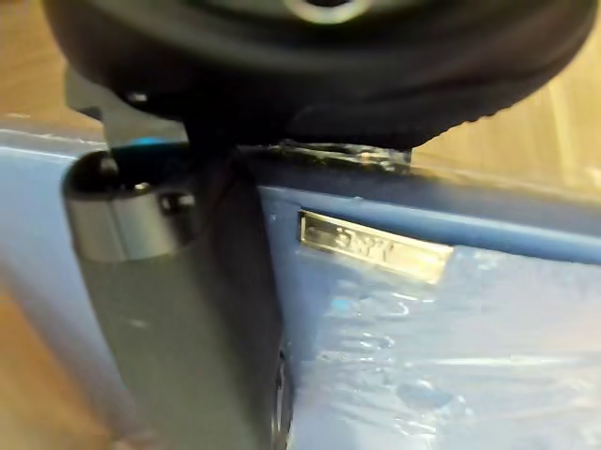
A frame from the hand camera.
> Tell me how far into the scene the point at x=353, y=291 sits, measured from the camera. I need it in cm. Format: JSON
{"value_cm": 7.9}
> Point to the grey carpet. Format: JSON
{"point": null}
